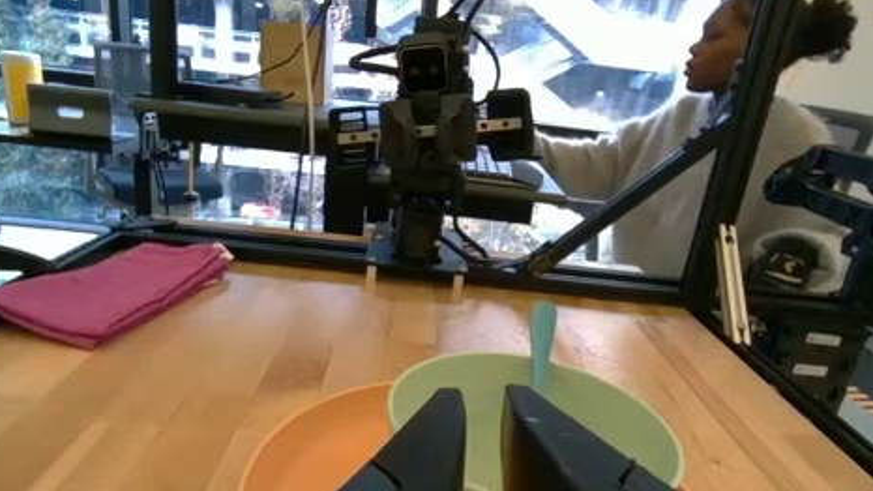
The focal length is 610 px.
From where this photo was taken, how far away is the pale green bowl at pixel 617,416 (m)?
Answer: 0.35 meters
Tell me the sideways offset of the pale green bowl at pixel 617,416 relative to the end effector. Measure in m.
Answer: Right: 0.10 meters
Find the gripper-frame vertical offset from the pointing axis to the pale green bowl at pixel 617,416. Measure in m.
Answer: Down: 0.12 meters
